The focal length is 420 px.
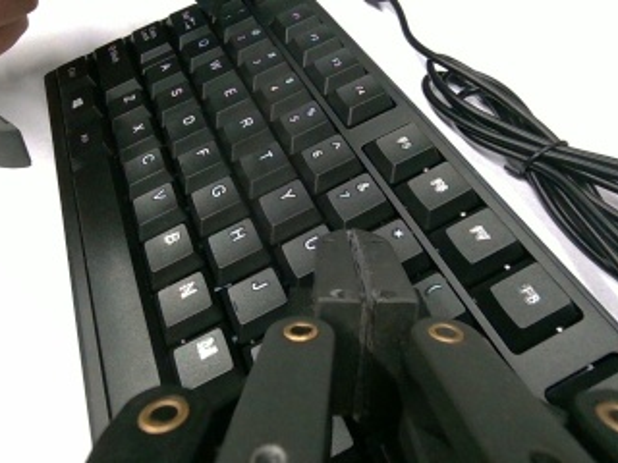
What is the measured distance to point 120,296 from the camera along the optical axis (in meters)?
0.126

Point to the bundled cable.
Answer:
(564, 184)

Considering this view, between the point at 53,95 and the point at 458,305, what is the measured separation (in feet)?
0.626

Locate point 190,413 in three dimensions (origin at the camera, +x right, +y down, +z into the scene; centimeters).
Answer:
(-1.5, 2.4, 5.4)

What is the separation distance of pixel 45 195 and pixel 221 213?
0.308ft

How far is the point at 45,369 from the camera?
0.134m

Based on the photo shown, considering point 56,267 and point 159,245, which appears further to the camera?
point 56,267

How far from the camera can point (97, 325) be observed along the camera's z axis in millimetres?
123

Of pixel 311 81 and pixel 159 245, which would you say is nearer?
pixel 159 245

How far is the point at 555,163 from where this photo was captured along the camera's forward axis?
13.1 cm

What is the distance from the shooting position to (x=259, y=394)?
0.054 m

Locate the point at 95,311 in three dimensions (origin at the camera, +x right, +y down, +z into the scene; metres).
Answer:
(-0.065, 0.024, 0.126)

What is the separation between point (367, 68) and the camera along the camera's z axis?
15.6cm

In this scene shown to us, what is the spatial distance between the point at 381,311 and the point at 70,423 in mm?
109

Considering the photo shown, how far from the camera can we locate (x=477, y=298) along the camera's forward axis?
105 mm

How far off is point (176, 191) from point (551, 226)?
122 millimetres

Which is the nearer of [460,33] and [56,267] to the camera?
[56,267]

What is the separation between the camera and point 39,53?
0.232 meters
